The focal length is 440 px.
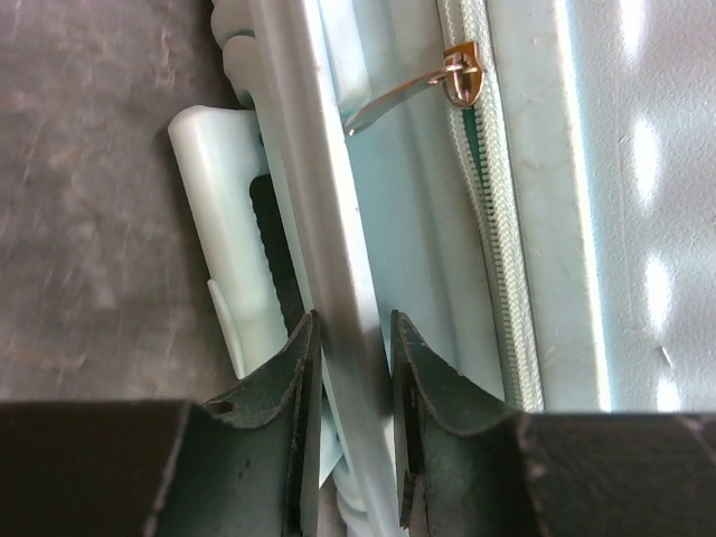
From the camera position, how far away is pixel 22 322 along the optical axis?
141 mm

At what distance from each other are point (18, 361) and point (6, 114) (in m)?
0.079

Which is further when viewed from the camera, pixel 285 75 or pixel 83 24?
pixel 83 24

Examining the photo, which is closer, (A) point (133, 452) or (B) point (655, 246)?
(A) point (133, 452)

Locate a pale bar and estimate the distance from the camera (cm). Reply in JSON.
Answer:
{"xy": [320, 201], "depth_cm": 13.3}

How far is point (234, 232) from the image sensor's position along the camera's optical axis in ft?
0.575

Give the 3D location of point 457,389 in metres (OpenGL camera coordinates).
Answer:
(0.018, -0.023, -0.084)

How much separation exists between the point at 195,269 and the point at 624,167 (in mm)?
168

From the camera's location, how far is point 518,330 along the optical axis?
0.482 ft

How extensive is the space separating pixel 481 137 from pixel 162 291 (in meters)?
0.134

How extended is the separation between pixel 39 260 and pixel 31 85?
58mm

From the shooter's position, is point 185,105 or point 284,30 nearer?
point 284,30

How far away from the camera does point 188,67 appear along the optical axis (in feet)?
0.612

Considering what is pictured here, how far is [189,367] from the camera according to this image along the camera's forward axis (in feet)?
0.604

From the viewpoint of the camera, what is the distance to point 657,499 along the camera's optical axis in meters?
0.030

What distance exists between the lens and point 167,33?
18.0cm

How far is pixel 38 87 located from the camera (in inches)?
5.73

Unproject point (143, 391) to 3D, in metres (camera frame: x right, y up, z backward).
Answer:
(-0.086, -0.047, -0.169)
